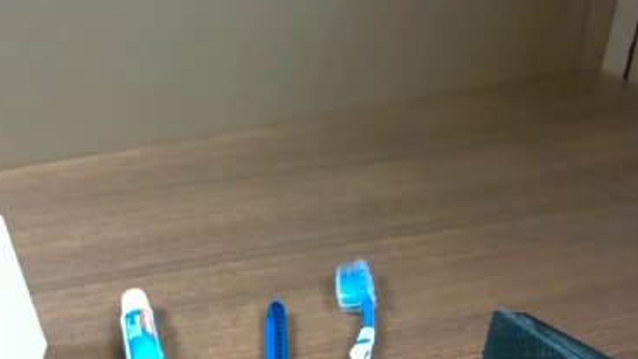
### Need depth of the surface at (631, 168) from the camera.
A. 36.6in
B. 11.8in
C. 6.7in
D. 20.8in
D

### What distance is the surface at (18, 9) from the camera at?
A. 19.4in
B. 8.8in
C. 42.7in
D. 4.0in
A

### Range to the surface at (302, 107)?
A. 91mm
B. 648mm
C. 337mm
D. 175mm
B

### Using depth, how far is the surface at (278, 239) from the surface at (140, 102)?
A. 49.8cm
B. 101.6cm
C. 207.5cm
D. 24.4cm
D

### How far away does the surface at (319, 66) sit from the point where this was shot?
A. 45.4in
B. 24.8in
B

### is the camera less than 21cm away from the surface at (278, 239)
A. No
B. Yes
A

